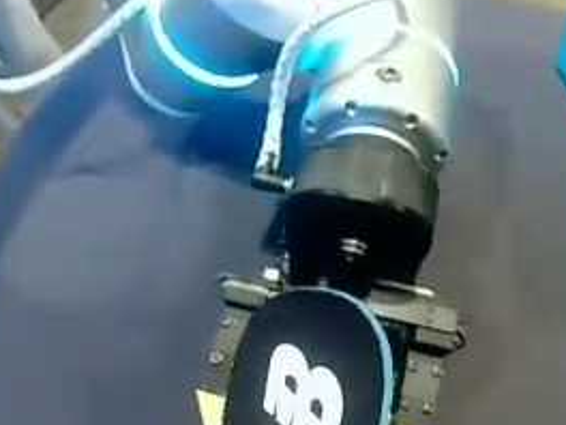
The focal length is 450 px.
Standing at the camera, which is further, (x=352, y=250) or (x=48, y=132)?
(x=48, y=132)

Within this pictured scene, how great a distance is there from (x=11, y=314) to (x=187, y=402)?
0.175 meters

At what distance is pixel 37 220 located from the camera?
374mm

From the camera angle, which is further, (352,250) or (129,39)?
(129,39)

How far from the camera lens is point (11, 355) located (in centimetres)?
28.8

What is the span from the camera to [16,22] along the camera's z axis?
1.131 metres

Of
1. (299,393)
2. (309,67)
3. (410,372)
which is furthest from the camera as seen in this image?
(309,67)

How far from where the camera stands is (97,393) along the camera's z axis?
26.4 cm

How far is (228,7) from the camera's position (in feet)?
0.845

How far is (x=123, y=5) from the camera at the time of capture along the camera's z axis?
1.048 feet

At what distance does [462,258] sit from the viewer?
30.9 cm

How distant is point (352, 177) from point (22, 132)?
0.453 metres

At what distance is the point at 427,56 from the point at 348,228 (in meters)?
0.151

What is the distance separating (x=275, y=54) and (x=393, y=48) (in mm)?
80

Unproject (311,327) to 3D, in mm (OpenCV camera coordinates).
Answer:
(10, 38, 146)

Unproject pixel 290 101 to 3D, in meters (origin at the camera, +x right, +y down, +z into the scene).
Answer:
(0.007, -0.109, 0.435)

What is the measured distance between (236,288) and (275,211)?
4.61 inches

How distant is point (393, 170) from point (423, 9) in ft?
0.572

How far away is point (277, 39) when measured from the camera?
276 millimetres

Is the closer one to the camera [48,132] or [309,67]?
[309,67]

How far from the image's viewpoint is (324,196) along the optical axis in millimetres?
182

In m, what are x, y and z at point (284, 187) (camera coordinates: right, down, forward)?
(0.001, -0.015, 0.277)

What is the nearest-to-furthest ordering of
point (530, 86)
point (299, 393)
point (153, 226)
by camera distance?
point (299, 393), point (153, 226), point (530, 86)
